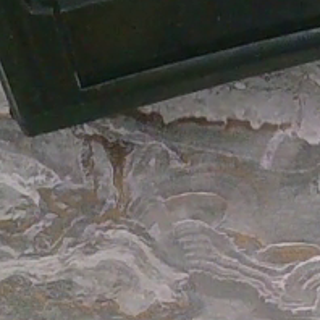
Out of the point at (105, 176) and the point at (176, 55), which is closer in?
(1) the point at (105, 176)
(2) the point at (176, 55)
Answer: 2
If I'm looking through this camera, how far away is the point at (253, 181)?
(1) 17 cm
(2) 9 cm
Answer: 1
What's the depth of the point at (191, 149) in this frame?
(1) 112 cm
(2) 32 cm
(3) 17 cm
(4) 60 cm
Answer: 3
